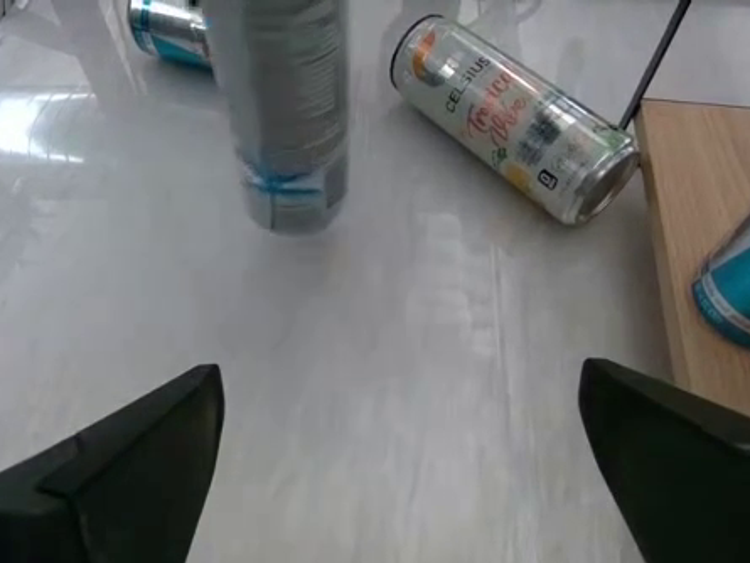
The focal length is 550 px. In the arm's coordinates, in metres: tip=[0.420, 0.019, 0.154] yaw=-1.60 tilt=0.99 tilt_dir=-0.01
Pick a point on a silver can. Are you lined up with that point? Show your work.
Silver can: at (516, 118)
Where the gripper would land if lowered straight down: (381, 554)
Gap right in the picture ≈ 0.080 m
Gap up in the picture ≈ 0.211 m
Picture right, in the arm's axes = (cos(yaw), sin(yaw)) = (cos(-1.60), sin(-1.60)) = (-0.029, -1.000)
Picture up, in the arm's axes = (-sin(yaw), cos(yaw)) = (1.000, -0.029)
Move = gap right × picture right + gap up × picture up = 0.080 × (-0.029, -1.000) + 0.211 × (1.000, -0.029) = (0.209, -0.086) m
Goal = tip + move = (0.420, 0.019) + (0.209, -0.086) = (0.629, -0.067) m
Length of the move = √(0.209² + (-0.086)²) = 0.226 m
Lined up (within 0.02 m)? 0.226 ≥ 0.02, so no
